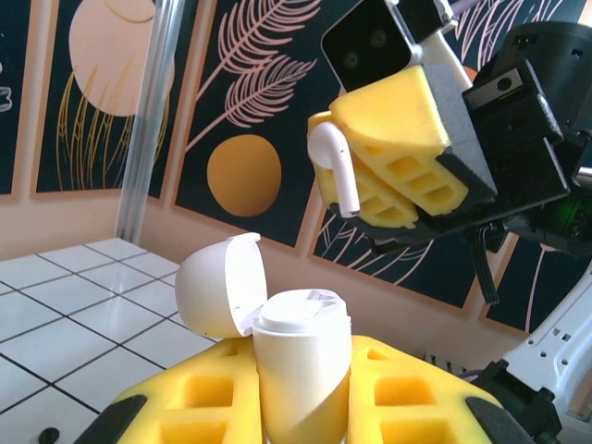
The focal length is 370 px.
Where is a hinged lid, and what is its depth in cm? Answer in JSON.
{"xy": [223, 281], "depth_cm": 7.4}
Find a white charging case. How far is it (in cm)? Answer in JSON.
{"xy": [302, 356], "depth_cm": 6.8}
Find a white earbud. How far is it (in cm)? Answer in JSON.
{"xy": [335, 171], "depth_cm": 11.5}
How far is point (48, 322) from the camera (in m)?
0.50
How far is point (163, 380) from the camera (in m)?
0.07
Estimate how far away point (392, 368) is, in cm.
7.3
